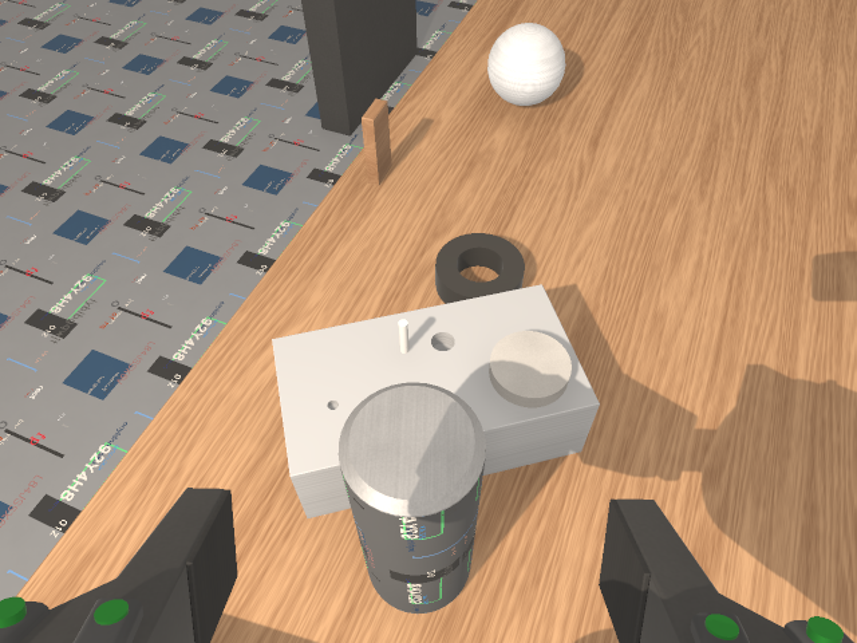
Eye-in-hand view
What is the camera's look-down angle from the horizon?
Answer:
About 52 degrees.
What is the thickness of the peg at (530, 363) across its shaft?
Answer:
About 4.2 cm.
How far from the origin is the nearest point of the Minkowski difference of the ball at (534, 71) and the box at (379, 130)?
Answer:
About 11.5 cm.
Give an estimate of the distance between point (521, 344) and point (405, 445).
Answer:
About 13.1 cm.
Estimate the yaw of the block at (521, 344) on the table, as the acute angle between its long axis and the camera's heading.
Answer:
About 76 degrees.
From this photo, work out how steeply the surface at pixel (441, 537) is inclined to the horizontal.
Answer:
About 90 degrees.
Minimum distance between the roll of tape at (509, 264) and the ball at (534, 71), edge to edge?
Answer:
About 16.4 cm.
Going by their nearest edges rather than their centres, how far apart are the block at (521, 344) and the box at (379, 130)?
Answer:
About 17.3 cm.
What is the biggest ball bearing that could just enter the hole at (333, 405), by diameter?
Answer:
About 0.6 cm.
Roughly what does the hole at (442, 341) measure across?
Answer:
About 1.3 cm.
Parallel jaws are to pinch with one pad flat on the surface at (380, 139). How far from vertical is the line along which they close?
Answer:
About 89 degrees.
